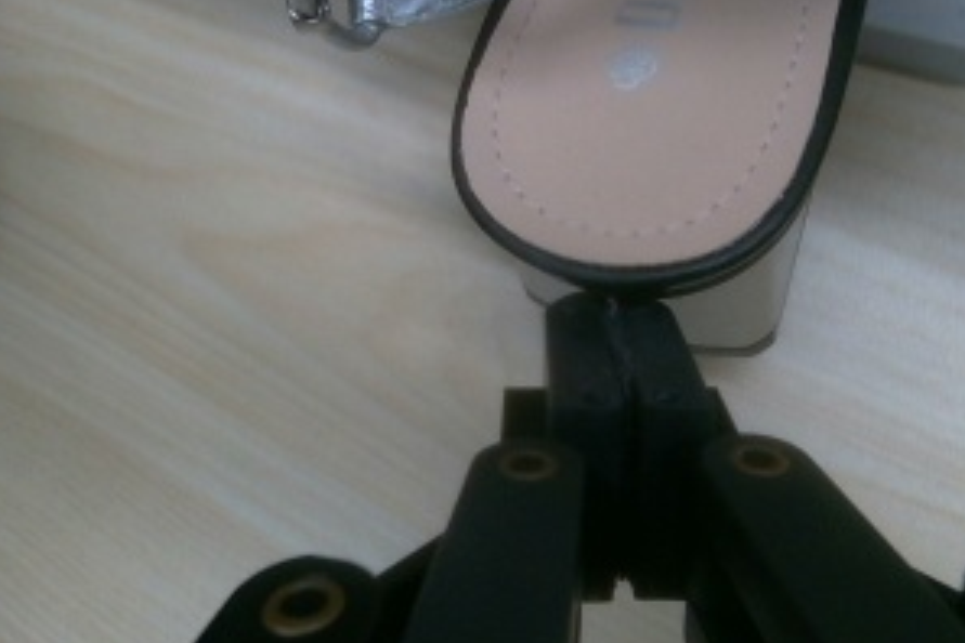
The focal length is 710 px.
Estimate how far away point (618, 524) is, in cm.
7.8
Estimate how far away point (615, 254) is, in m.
0.081
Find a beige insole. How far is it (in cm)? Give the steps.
Location: (651, 73)
Edges: (490, 48), (816, 103)
Span in the image = sqrt((816 - 490)**2 + (103 - 48)**2) = 331 px
Actual span ~ 4.2 cm
Depth = focal length * actual span / span in the image = 710 * 4.2 / 331 = 9.0 cm
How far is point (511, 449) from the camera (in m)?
0.073
